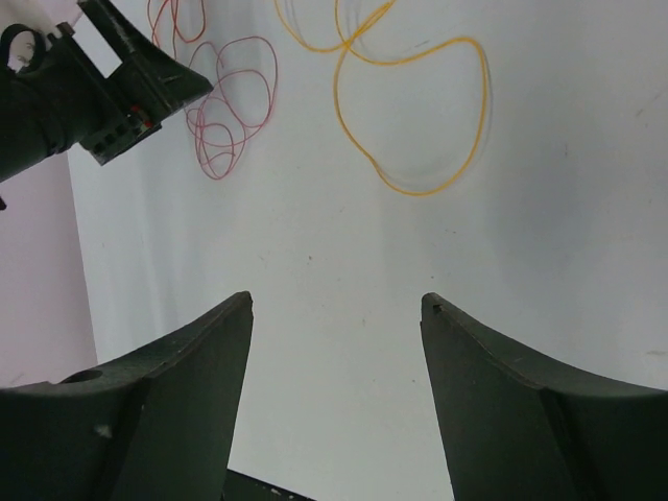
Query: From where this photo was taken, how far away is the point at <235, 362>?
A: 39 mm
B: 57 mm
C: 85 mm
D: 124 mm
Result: D
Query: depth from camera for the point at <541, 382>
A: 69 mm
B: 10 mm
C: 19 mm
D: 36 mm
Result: A
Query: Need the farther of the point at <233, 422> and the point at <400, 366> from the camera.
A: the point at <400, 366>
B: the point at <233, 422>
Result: A
